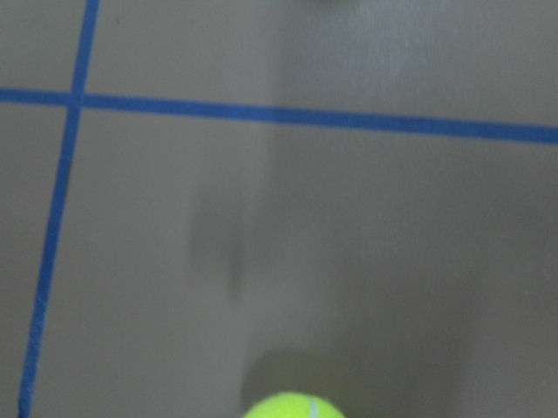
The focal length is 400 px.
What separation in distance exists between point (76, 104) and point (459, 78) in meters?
0.24

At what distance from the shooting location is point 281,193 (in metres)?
0.25

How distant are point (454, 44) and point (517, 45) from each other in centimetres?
3.5

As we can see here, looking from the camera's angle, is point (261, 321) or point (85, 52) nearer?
point (261, 321)

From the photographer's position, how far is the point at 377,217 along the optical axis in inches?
9.31

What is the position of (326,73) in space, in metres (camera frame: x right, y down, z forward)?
(0.029, -0.082, 0.246)

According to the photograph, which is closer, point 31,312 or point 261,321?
point 261,321

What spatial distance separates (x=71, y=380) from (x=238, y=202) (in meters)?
0.16

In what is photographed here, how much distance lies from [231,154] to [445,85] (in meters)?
0.13

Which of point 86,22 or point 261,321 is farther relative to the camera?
point 86,22

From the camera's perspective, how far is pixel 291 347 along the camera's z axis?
0.785 ft

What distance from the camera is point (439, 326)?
0.23 m

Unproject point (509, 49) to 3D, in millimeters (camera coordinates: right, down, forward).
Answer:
(133, -91, 231)

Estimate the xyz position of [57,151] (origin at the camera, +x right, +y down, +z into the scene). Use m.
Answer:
(-0.149, -0.038, 0.270)

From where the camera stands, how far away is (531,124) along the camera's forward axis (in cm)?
22.7

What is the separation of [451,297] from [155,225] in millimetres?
183

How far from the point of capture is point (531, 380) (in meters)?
0.22

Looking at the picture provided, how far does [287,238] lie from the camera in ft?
0.80

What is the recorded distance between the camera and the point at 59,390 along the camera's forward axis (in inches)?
10.21

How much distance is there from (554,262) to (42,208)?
316 mm

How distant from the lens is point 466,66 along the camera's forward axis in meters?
0.23
